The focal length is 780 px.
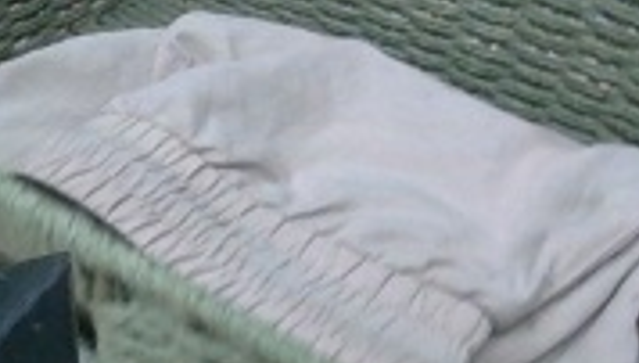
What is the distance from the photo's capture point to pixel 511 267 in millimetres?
261

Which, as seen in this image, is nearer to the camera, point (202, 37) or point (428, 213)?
point (428, 213)

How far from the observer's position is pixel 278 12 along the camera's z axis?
0.43 m

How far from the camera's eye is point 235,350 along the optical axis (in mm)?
138

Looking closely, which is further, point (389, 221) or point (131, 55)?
point (131, 55)

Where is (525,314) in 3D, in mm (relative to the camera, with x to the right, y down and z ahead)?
(63, 41, 240)

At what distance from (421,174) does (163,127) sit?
10.7 centimetres

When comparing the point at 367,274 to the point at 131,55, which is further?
the point at 131,55

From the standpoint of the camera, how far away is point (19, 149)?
310mm

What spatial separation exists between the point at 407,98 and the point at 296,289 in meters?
0.13

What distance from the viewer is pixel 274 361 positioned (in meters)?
0.13

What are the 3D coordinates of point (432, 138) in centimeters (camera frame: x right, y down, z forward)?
(4.8, -1.7, 33.9)

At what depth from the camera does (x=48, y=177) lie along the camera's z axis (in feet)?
0.88

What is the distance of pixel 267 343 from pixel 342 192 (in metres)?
0.17

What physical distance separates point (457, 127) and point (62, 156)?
0.17m

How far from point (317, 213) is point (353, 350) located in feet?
0.21

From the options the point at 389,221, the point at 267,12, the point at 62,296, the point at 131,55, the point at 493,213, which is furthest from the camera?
the point at 267,12

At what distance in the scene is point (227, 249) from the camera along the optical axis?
260 mm

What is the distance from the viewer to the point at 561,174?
1.051 feet

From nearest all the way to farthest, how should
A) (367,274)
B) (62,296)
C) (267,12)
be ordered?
(62,296), (367,274), (267,12)

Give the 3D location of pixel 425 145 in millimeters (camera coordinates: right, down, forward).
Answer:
(44, -14, 336)

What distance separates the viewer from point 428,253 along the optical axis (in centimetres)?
26.5

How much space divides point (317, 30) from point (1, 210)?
28.1cm
